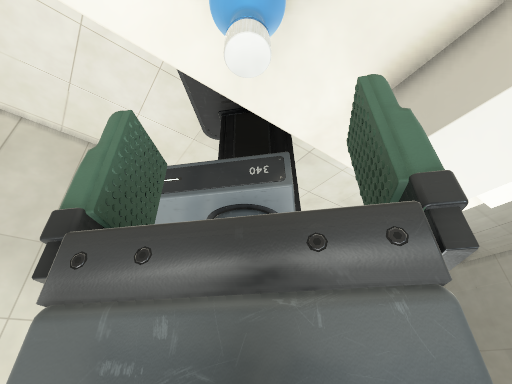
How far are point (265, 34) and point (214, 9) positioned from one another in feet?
0.20

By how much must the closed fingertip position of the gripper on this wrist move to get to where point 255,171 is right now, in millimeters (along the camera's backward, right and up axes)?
(-353, 3, 6)

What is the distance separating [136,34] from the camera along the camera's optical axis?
0.30 metres

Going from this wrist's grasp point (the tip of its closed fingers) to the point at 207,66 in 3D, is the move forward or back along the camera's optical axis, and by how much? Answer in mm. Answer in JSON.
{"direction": "forward", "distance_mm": 203}

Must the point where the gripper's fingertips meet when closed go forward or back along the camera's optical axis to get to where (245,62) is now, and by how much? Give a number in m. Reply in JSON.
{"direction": "forward", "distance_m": 0.032}

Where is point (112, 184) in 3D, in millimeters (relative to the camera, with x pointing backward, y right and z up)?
(-100, -53, 3)

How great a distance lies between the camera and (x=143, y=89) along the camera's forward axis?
1.24 meters

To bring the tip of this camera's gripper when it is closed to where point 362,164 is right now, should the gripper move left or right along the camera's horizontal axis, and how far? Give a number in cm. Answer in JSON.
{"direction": "right", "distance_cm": 4.8}

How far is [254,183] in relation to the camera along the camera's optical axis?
467 mm

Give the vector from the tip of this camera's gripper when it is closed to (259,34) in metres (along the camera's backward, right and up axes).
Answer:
(-0.020, 0.006, 0.056)

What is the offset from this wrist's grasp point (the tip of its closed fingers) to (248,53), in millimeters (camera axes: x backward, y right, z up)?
(-28, 0, 49)

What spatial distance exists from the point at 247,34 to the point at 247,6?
0.04m

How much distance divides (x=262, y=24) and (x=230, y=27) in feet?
0.06

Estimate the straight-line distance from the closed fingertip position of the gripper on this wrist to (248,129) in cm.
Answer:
86.2

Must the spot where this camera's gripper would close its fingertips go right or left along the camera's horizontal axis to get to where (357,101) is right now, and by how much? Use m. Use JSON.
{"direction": "right", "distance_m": 0.044}

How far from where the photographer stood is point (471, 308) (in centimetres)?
304.2

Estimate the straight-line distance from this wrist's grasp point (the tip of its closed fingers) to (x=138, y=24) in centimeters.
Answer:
25.1

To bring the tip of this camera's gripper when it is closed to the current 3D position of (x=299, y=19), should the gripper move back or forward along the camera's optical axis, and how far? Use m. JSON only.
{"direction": "forward", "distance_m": 0.161}

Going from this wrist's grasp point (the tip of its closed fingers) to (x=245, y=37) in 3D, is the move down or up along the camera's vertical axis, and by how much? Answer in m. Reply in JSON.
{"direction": "up", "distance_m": 0.054}

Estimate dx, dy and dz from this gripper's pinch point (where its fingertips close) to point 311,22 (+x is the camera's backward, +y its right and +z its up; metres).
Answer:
(-0.164, 0.064, 0.151)
